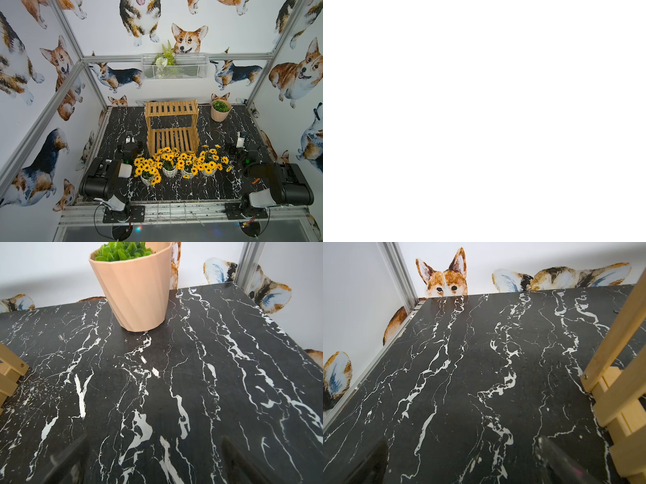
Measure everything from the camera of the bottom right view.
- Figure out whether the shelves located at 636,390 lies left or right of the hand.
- Right.
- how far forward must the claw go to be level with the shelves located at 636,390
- 30 millimetres.
